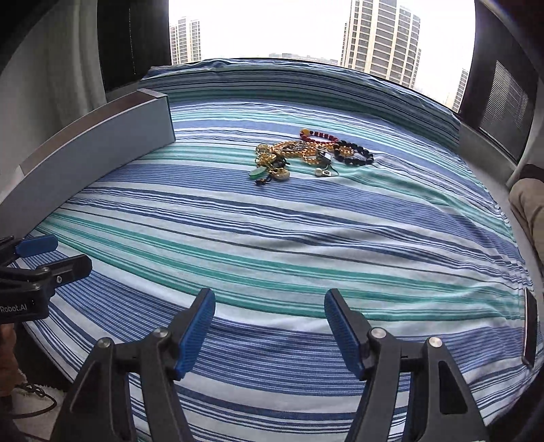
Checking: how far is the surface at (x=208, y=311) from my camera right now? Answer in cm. 10.2 cm.
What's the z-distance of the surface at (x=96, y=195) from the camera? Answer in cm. 24.5 cm.
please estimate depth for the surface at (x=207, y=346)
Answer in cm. 13.6 cm.
